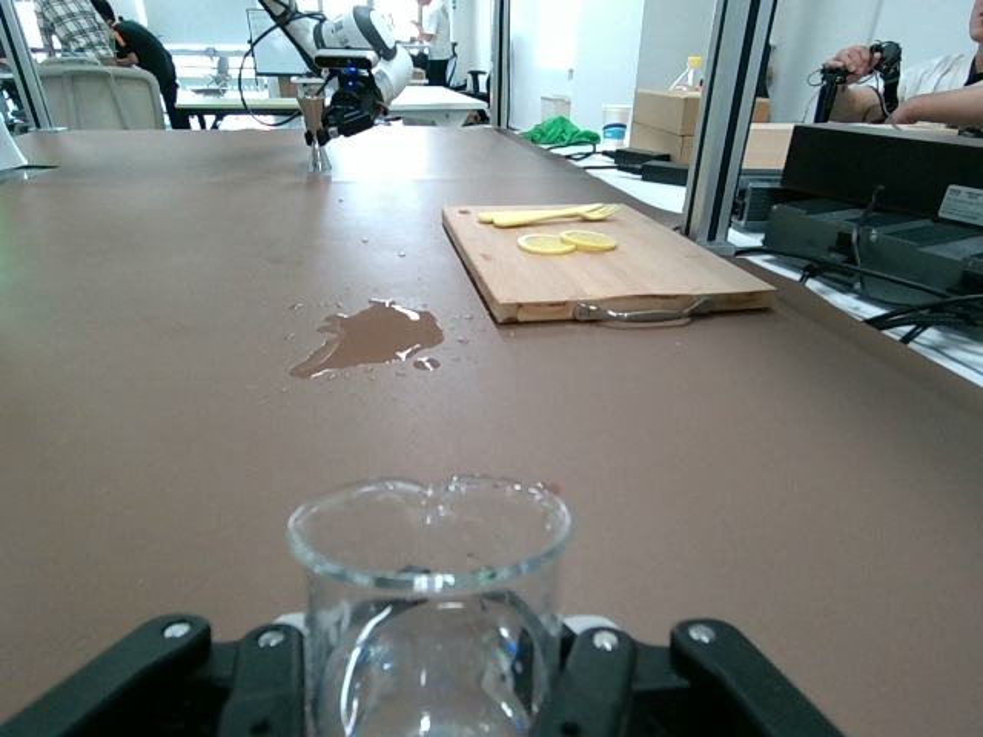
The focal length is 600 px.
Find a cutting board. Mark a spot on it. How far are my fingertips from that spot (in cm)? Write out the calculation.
Where the fingertips would meet: at (456, 587), depth: about 16.4 cm
Cutting board: at (656, 269), depth: about 53.3 cm
Forward = object depth - fingertip depth = 53.3 - 16.4 = 36.9 cm
Right of the fingertips: about 15.5 cm
Down from the fingertips: about -15.1 cm
Straight-line distance = sqrt(forward^2 + right^2 + down^2) = sqrt(36.9^2 + 15.5^2 + (-15.1)^2) = 42.8 cm
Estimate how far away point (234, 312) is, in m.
0.469
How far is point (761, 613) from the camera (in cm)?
22.1
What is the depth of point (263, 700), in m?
0.097
